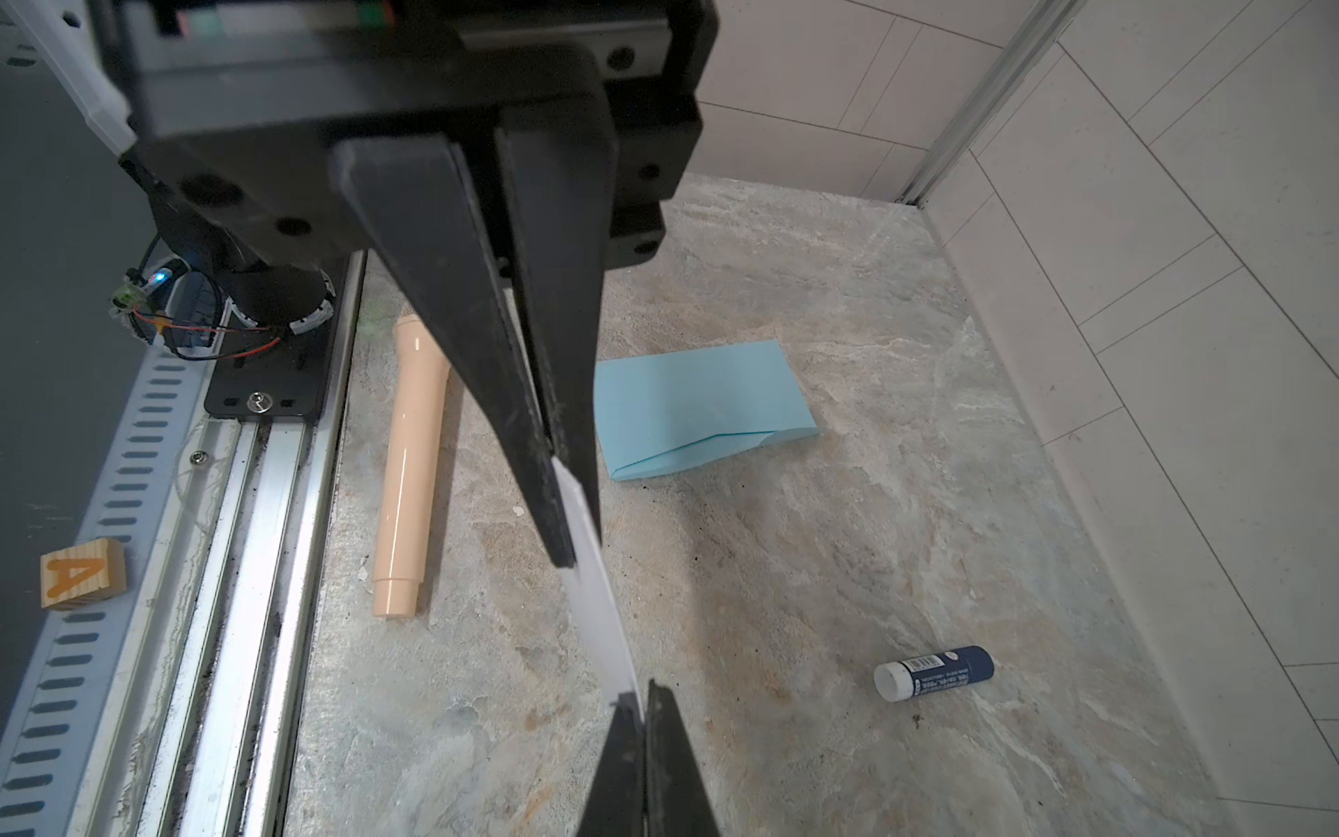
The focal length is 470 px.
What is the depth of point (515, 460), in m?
0.09
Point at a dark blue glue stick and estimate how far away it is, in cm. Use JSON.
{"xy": [959, 667], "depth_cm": 37.3}
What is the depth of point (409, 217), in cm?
7.4
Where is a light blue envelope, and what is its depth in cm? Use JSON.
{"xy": [685, 408], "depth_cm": 44.4}
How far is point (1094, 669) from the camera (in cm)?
43.3
